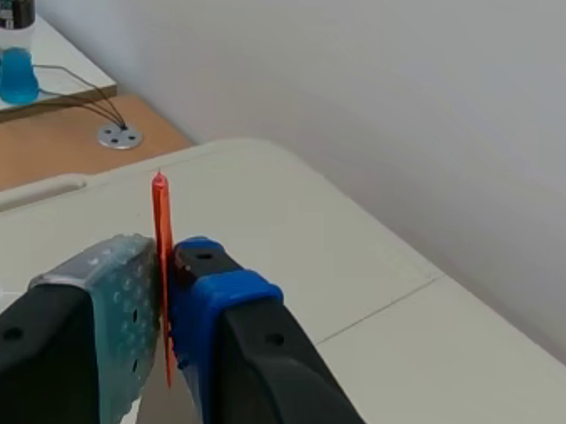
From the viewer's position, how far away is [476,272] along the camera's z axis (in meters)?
0.756

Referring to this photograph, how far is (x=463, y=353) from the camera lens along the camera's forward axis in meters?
0.532

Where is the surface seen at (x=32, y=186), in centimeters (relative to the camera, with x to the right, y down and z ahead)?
(-23.8, -2.5, 60.4)

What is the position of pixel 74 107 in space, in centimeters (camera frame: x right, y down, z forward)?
(-36.4, -18.2, 112.4)

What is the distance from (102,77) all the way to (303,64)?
494 mm

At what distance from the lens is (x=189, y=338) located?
0.110 m

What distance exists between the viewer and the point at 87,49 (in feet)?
4.202

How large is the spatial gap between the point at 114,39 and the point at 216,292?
3.858ft

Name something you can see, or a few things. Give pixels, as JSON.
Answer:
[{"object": "orange handle", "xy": [164, 252]}]

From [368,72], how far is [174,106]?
433mm

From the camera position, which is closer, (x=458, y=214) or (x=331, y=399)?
(x=331, y=399)

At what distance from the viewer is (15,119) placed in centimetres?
106.6

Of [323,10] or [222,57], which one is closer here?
[323,10]

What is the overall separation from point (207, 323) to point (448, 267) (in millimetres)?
715

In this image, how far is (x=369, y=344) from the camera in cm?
52.1

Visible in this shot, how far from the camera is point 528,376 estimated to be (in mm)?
525

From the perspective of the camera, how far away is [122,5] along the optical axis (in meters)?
1.135

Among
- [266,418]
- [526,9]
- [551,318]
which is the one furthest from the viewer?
[551,318]
